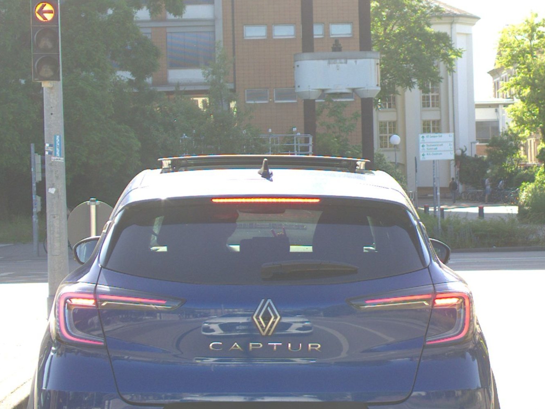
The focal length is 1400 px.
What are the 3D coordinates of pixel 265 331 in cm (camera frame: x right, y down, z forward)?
(-2, 43, 480)

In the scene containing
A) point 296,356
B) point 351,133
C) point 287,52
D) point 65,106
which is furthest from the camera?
point 287,52

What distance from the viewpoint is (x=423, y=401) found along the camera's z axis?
15.9ft

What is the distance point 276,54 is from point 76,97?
92.9 feet

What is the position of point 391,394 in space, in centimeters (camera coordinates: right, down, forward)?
(42, 66, 488)

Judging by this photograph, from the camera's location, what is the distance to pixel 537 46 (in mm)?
77784

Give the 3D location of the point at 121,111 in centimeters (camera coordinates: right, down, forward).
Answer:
(-572, -351, 5333)

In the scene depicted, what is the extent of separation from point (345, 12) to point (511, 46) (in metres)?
9.62

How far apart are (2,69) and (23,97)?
1696mm

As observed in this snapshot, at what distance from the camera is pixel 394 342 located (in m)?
4.91

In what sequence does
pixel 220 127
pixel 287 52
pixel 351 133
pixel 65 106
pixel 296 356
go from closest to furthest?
pixel 296 356, pixel 220 127, pixel 65 106, pixel 351 133, pixel 287 52

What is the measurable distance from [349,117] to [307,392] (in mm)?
64193

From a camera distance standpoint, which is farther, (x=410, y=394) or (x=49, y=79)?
(x=49, y=79)

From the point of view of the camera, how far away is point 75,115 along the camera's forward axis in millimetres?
52679

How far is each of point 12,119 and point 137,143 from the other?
5.16 metres

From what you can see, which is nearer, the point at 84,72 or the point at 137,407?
the point at 137,407

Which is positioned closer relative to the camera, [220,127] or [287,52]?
[220,127]

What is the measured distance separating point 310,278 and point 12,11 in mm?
52587

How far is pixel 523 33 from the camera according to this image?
257 feet

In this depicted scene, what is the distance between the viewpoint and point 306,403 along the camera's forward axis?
4.82 m

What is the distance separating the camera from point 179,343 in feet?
16.0

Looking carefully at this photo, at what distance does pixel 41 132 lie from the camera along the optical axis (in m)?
52.9

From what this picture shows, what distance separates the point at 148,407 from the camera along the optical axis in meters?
4.86
